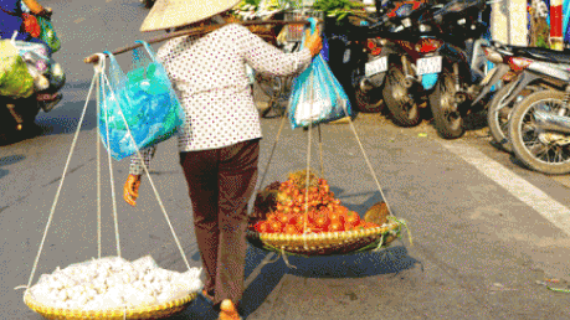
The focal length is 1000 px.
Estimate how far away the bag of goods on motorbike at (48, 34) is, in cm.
1030.5
